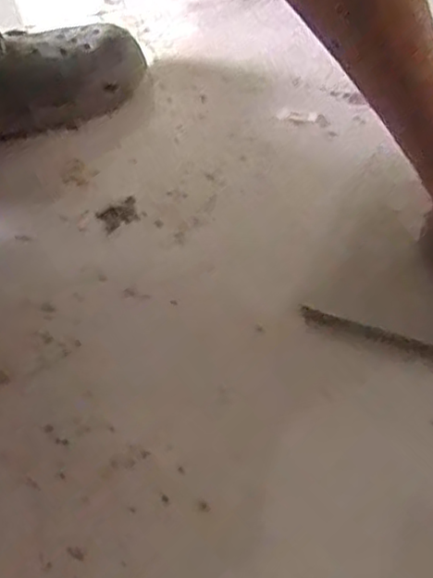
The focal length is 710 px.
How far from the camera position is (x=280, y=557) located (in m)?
0.378

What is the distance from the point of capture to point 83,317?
48.6cm

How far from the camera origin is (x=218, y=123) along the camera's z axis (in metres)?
0.597

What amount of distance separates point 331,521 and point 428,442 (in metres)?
0.072

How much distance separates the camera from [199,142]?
58.6 centimetres

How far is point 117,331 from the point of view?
475 millimetres

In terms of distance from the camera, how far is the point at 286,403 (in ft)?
1.401

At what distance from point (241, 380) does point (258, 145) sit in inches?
8.50

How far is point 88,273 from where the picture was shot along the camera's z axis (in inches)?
20.19

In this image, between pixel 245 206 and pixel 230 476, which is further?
pixel 245 206

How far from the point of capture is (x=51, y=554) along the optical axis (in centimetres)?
39.0

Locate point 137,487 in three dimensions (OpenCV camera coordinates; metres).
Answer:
(-0.044, 0.111, 0.406)

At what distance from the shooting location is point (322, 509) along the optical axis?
390 mm

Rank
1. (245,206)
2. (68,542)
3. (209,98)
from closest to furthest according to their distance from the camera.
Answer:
1. (68,542)
2. (245,206)
3. (209,98)

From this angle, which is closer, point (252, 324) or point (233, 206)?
point (252, 324)

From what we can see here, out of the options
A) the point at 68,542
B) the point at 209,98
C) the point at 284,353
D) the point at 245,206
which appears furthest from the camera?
the point at 209,98

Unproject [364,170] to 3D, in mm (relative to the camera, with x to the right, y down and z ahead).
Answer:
(112, -90, 531)

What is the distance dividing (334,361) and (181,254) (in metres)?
0.140

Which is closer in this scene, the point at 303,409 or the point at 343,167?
the point at 303,409

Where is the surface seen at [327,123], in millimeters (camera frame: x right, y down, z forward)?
(90, -135, 573)

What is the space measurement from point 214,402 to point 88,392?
0.080 meters

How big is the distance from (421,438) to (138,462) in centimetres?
16.3

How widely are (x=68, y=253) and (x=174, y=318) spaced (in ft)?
0.350
